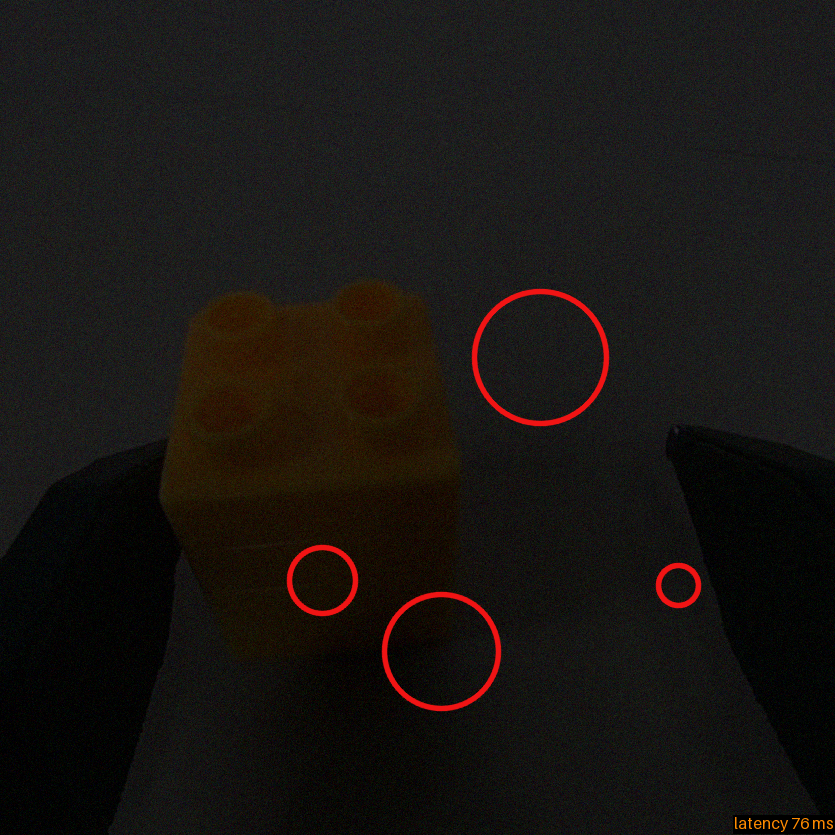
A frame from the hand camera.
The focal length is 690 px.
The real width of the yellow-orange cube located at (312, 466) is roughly 30 mm.
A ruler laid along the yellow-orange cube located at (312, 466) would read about 46 mm.
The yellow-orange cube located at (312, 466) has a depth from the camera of 71 mm.
